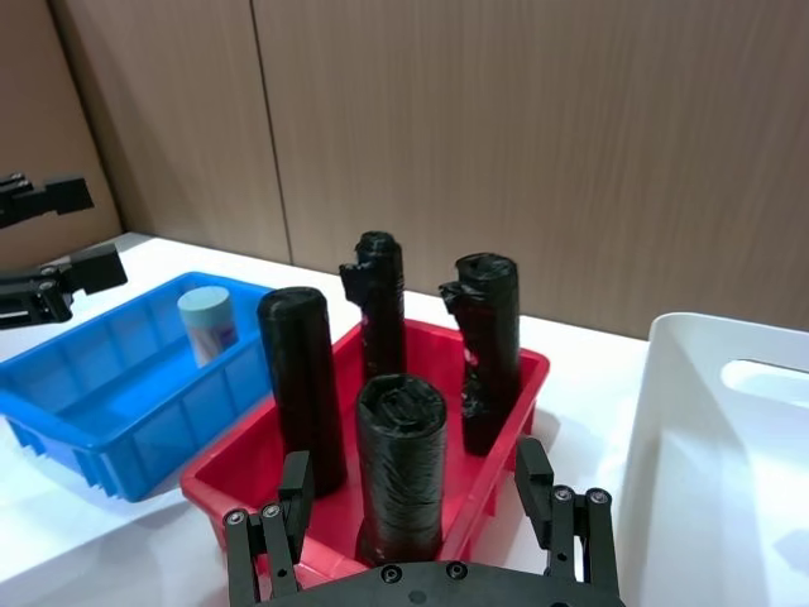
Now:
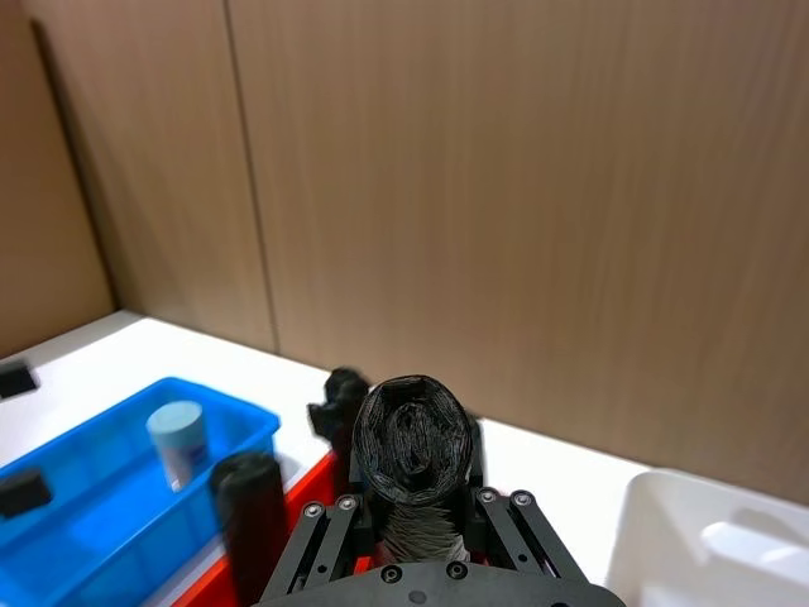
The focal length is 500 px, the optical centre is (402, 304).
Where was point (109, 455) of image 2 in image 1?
[138, 344]
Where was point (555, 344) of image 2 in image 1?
[573, 226]
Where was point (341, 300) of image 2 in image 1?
[357, 200]
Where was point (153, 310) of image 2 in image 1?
[163, 230]
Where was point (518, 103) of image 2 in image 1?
out of view
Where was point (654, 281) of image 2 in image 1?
[674, 150]
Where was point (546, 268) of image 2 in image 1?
[566, 147]
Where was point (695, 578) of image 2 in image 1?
[714, 418]
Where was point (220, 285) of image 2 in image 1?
[232, 196]
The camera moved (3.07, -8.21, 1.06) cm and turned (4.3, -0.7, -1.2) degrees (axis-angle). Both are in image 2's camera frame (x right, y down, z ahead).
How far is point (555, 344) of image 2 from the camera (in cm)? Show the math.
In image 1: (573, 226)
Lens distortion: small
Corrected for the turn = (573, 226) rotated by (-4.3, 0.7, 1.2) degrees = (580, 267)
Parallax in y = 267 - 344 = -77 px
Pixels from centre = 267 - 304 = -37 px
Depth = (focal length * move down - pixels from centre * move ahead) / parallax = (500 * (-8.21) - (-37) * 1.06) / (-77) = (-4105 - (-39.22)) / (-77) = -4065.78 / (-77) = 52.8 cm
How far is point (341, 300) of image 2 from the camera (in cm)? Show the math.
In image 1: (357, 200)
Lens distortion: small
Corrected for the turn = (357, 200) rotated by (-4.3, 0.7, 1.2) degrees = (365, 238)
Parallax in y = 238 - 300 = -62 px
Pixels from centre = 238 - 304 = -66 px
Depth = (focal length * move down - pixels from centre * move ahead) / parallax = (500 * (-8.21) - (-66) * 1.06) / (-62) = (-4105 - (-69.96)) / (-62) = -4035.04 / (-62) = 65.1 cm
